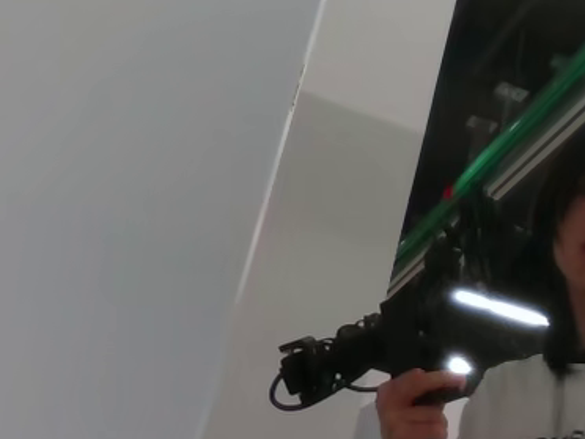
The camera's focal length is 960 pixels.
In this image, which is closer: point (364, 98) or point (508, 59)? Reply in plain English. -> Point (364, 98), by the look of it.
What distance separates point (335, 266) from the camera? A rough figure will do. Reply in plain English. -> Depth: 1.9 m.
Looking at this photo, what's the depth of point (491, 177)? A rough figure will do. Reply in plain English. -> The camera is 4.0 m from point (491, 177).
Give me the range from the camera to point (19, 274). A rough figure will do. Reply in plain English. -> I'd estimate 0.8 m.
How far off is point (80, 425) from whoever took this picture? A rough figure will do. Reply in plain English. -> 0.7 m.
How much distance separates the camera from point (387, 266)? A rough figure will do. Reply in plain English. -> 1.9 m or so.
